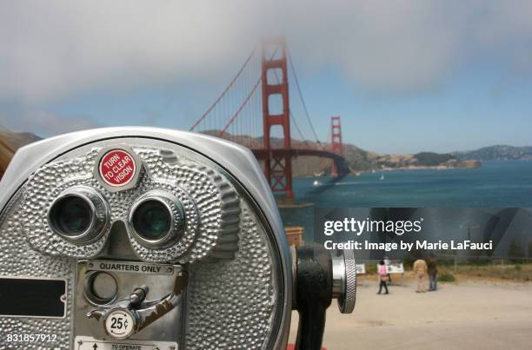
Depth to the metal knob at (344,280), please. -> Roughly 31.4 in.
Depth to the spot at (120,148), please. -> Roughly 28.2 in.
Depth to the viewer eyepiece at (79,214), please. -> Roughly 28.4 in.
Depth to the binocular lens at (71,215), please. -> Roughly 28.4 in.
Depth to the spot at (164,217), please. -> Roughly 28.0 in.
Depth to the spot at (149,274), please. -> Roughly 28.4 in.
